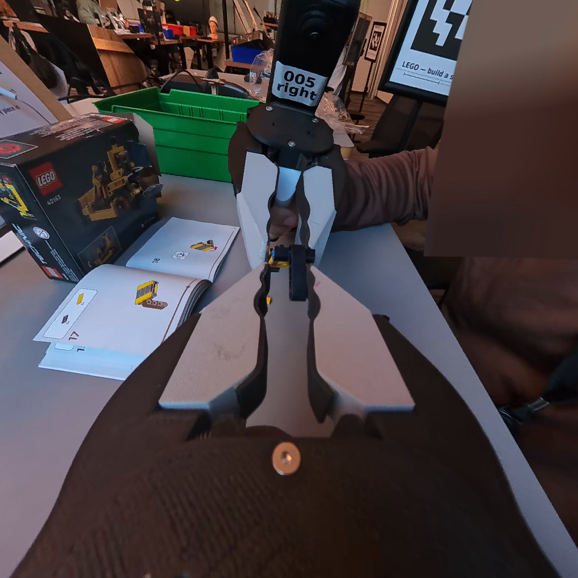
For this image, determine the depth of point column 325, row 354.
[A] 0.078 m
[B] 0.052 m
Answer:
[A] 0.078 m
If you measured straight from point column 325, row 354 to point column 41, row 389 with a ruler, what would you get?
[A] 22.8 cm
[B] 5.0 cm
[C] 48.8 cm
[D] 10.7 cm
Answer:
[A] 22.8 cm
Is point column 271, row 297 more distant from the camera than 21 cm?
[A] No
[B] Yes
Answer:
[B] Yes
